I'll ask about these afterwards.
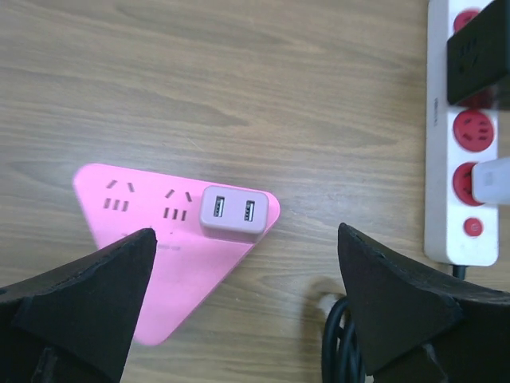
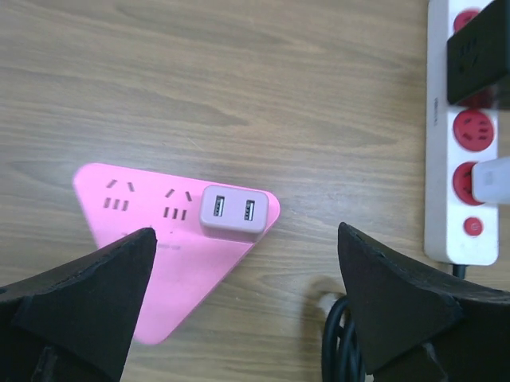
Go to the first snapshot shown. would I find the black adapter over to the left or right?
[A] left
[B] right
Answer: B
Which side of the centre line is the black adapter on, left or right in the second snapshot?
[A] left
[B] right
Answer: B
